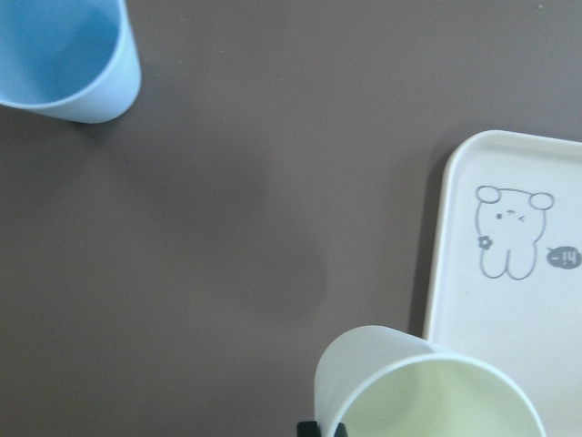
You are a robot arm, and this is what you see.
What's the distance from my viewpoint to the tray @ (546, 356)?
11.8 inches
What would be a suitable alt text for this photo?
Two plastic cups and a white tray with a cartoon animal drawing sit on a dark surface.
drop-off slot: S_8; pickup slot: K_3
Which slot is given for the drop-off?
S_8
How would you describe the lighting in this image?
Dim and soft, with faint shadows
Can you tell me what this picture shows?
It shows a dark tabletop seen from above, with a blue cup in the upper left, a pale cup held at the bottom edge, and a white tray with a cartoon animal on the right.
